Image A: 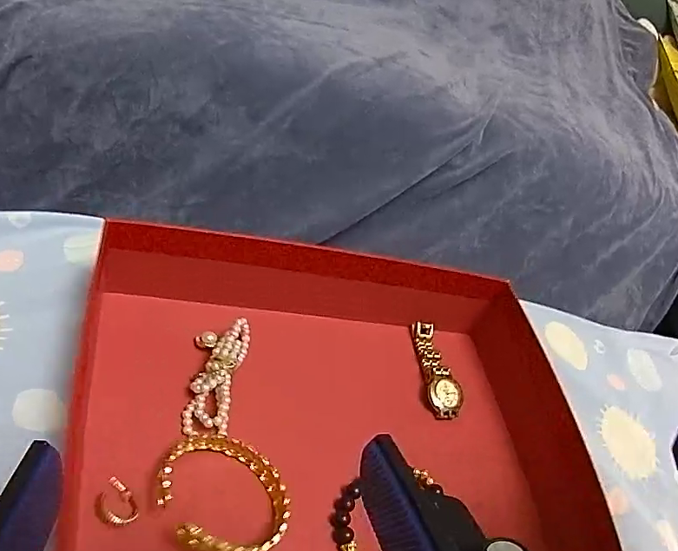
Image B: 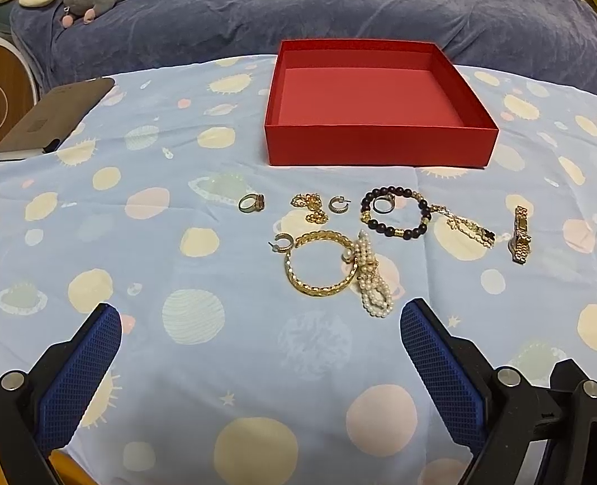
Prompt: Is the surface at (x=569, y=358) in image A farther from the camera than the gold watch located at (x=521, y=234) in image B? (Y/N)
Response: Y

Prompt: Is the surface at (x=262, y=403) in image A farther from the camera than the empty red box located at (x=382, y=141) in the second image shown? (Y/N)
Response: N

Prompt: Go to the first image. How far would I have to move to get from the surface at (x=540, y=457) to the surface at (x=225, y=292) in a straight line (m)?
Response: 0.198

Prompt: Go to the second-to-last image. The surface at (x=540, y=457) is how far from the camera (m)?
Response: 0.275

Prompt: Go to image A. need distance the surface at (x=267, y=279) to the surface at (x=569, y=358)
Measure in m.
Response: 0.256

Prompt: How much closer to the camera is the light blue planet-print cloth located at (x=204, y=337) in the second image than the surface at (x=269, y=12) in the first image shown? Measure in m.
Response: 0.496

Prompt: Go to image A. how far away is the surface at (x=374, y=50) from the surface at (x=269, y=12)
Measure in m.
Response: 0.163

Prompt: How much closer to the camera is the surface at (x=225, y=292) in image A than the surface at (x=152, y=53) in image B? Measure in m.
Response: 0.592

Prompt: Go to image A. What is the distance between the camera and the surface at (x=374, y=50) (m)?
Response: 0.768

